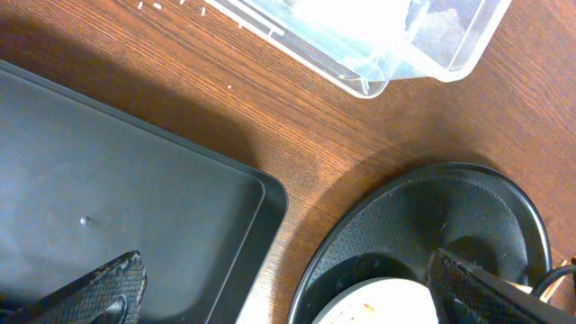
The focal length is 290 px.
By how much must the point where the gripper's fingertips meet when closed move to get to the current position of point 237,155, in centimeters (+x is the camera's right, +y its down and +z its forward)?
(-4.4, -4.0, 16.3)

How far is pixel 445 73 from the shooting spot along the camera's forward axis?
7.39 inches

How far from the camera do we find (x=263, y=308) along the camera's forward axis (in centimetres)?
28.3

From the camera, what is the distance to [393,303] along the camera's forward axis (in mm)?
316

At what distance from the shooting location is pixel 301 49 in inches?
10.25

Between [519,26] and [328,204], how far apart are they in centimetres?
31.3

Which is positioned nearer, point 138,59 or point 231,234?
point 138,59

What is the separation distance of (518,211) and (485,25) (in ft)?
0.89

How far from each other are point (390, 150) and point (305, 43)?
0.455 ft

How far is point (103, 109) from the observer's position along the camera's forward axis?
21.7 cm

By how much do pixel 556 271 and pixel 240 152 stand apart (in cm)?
42.5

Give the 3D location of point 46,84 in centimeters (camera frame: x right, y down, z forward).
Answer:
(-16.9, -5.5, 20.2)

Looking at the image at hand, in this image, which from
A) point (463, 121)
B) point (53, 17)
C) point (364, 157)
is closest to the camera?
point (53, 17)

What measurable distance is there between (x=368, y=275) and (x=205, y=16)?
0.29m

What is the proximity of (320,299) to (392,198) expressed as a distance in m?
0.13

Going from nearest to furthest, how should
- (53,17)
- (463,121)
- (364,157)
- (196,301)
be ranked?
(53,17), (196,301), (364,157), (463,121)

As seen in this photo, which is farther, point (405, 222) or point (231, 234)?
point (405, 222)

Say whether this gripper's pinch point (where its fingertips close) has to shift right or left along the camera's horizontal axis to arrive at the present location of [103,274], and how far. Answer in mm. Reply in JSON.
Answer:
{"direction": "left", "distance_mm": 47}

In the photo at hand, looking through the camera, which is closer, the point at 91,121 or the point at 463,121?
the point at 91,121

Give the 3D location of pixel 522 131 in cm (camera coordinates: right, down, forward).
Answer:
(29.3, -3.9, 36.2)

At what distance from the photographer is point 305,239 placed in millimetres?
288

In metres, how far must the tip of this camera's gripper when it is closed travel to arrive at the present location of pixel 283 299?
0.22

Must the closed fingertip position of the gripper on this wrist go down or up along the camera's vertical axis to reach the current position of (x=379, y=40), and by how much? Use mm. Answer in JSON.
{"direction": "up", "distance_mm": 111}

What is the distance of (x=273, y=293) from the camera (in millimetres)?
284

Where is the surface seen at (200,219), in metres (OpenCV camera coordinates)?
(-0.076, 0.049, 0.252)

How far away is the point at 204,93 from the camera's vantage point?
245 millimetres

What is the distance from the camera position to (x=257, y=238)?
0.26 meters
